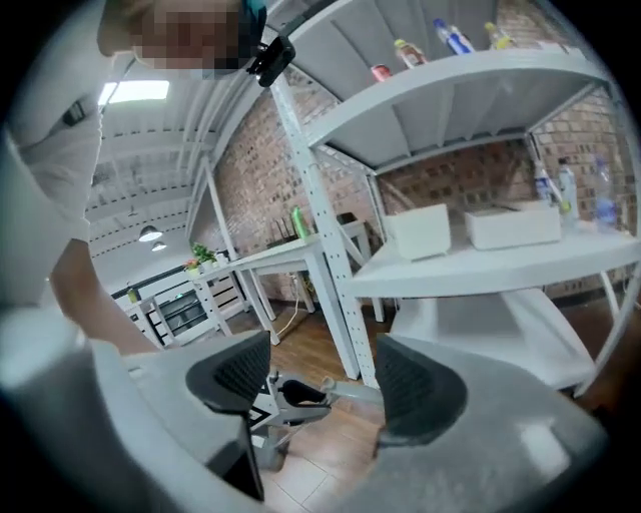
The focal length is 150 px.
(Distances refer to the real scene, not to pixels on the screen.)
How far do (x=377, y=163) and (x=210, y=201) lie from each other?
297.2cm

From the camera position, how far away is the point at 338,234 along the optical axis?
0.39 metres

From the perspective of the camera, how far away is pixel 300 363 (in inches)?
35.15

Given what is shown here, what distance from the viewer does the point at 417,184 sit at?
709 mm

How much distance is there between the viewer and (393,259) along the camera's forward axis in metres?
0.46

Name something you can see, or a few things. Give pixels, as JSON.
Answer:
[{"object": "handle", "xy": [354, 392]}]

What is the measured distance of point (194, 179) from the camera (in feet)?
8.78

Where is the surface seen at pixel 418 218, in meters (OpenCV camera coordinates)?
(0.232, -0.095, 0.326)

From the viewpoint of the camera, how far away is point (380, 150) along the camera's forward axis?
53.9 cm

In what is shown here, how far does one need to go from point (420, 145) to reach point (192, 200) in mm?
4213

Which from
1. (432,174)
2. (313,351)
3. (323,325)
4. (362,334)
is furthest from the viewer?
(323,325)

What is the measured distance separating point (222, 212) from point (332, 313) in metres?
2.49

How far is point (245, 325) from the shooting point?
5.428 ft

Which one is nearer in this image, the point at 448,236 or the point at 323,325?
the point at 448,236

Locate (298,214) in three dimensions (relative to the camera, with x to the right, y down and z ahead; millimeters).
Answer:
(-166, -315, 1070)

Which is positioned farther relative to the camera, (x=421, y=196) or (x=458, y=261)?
(x=421, y=196)

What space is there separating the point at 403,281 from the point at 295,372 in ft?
2.98

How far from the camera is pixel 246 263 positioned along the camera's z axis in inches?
34.55
